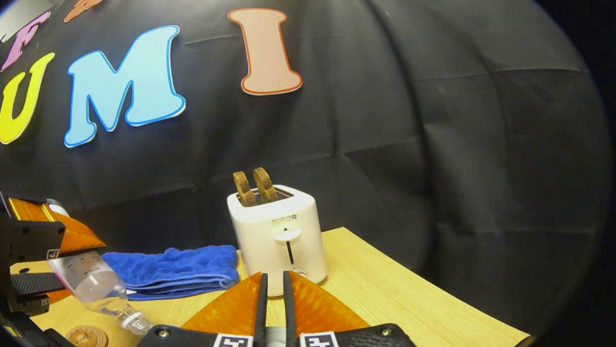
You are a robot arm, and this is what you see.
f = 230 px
As for the spot at pixel (449, 252) and the spot at pixel (373, 293), the farther away is the spot at pixel (449, 252).
Measured in 3D, the distance from the spot at pixel (373, 293) to the spot at pixel (331, 52) is 25.6 in.
Of the spot at pixel (327, 279) and the spot at pixel (215, 42), the one farther from the camera is the spot at pixel (215, 42).
Along the camera's viewing axis, the spot at pixel (361, 50) is 20.9 in out.
From the viewpoint of this photo, the spot at pixel (331, 52) is 22.1 in away.
